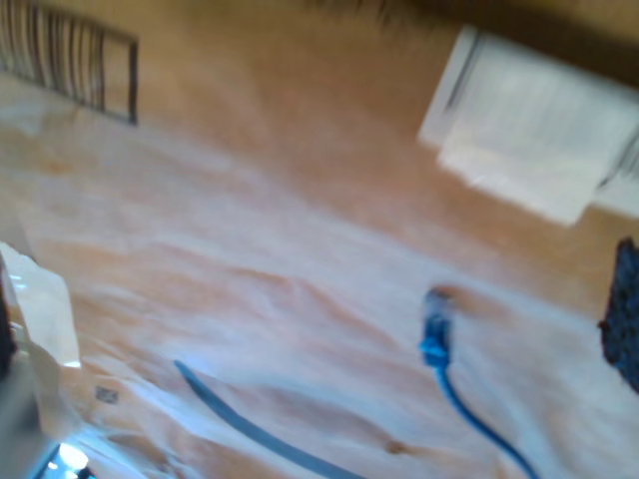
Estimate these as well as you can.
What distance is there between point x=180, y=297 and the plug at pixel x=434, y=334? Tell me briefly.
I'd say 0.154 m.

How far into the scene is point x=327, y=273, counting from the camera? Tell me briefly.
Depth: 0.305 m.

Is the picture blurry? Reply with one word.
Yes

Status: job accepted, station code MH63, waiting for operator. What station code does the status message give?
The station code given is MH63.

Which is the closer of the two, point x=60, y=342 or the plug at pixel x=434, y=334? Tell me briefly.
the plug at pixel x=434, y=334

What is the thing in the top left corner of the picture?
It looks like a printed barcode, a row of dark parallel bars.

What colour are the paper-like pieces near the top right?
White or off-white

